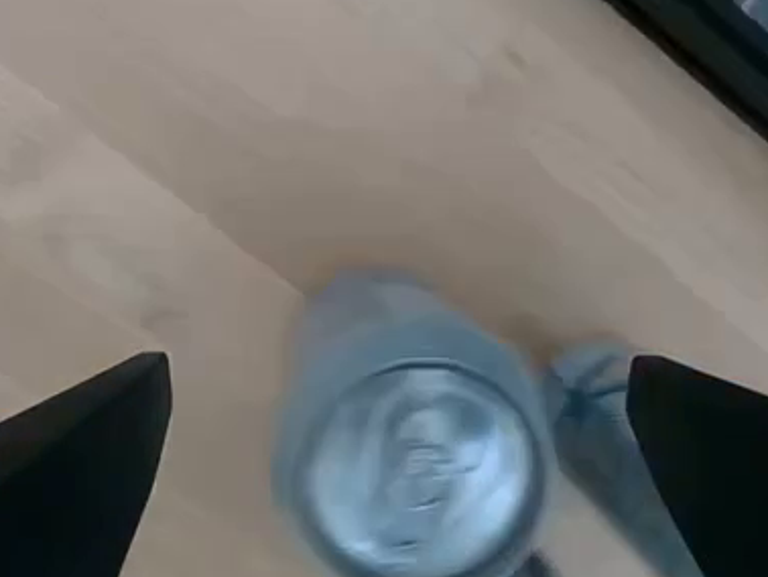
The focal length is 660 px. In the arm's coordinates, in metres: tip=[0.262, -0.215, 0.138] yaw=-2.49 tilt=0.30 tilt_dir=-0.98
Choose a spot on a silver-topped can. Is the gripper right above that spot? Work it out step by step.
Silver-topped can: pixel (413, 443)
Where the gripper would land: (382, 335)
Error right in the image ≈ 0.007 m
Error up in the image ≈ -0.022 m
Image right, in the arm's axes = (cos(yaw), sin(yaw)) = (cos(-2.49), sin(-2.49)) = (-0.795, -0.606)
Image up, in the arm's axes = (-sin(yaw), cos(yaw)) = (0.606, -0.795)
Move = error right × image right + error up × image up = 0.007 × (-0.795, -0.606) + (-0.022) × (0.606, -0.795) = (-0.019, 0.013) m
Goal = tip + move = (0.262, -0.215) + (-0.019, 0.013) = (0.243, -0.202) m
Length of the move = √((-0.019)² + 0.013²) = 0.023 m
Lined up (within 0.02 m)? 0.023 ≥ 0.02, so no
